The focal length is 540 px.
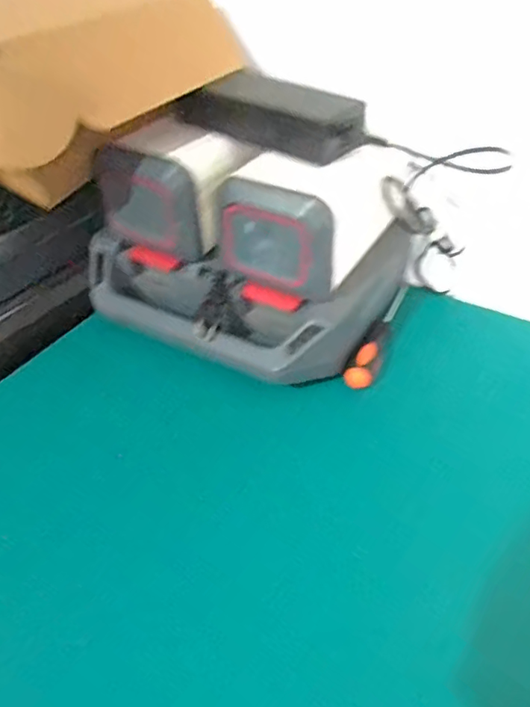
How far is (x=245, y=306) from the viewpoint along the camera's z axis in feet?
1.694

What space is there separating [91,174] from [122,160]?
47 mm

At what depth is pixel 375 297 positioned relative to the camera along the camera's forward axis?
0.526m

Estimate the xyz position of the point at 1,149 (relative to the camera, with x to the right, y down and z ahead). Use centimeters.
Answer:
(-23.8, -18.3, 52.1)

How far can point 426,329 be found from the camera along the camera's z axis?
580mm

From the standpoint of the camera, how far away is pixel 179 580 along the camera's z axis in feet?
1.939

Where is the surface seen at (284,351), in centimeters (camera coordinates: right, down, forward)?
(1.8, -0.1, 46.9)

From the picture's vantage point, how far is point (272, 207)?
0.442 metres

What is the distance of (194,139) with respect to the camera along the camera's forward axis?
1.666 feet

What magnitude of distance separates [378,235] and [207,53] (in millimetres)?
367

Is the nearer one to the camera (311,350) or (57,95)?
(311,350)

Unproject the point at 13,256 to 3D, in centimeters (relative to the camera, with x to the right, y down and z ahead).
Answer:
(-25.9, -9.8, 58.3)

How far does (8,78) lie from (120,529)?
1.412 feet

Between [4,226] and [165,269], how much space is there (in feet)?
0.539

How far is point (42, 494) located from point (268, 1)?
1.563 metres

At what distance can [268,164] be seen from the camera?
47.6 cm

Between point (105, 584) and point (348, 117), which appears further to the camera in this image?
point (105, 584)

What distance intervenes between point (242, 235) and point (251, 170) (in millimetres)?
55

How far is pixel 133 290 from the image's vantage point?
0.571 m

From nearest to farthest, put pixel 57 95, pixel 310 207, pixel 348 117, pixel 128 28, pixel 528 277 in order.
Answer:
1. pixel 310 207
2. pixel 348 117
3. pixel 57 95
4. pixel 128 28
5. pixel 528 277

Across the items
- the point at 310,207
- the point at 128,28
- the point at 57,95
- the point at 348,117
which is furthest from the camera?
the point at 128,28

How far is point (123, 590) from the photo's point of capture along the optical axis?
0.587 m

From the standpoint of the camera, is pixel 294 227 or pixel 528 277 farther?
pixel 528 277
